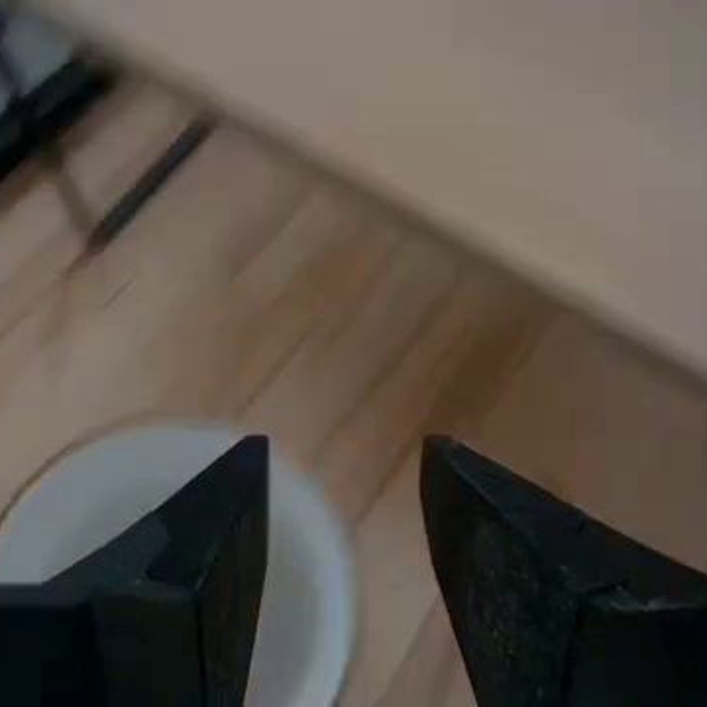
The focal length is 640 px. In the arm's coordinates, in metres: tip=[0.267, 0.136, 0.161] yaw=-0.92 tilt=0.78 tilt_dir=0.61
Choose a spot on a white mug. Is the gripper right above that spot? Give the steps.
White mug: pixel (281, 570)
Going straight down, the gripper lands at: (305, 574)
Error right in the picture ≈ -0.009 m
Error up in the picture ≈ 0.001 m
Picture right, in the arm's axes = (cos(yaw), sin(yaw)) = (cos(-0.92), sin(-0.92)) = (0.606, -0.796)
Picture up, in the arm's axes = (-sin(yaw), cos(yaw)) = (0.796, 0.606)
Move = error right × picture right + error up × picture up = -0.009 × (0.606, -0.796) + 0.001 × (0.796, 0.606) = (-0.005, 0.008) m
Target = tip + move = (0.267, 0.136) + (-0.005, 0.008) = (0.262, 0.144) m
Length of the move = √((-0.005)² + 0.008²) = 0.009 m
Lined up (within 0.02 m)? 0.009 < 0.02, so yes
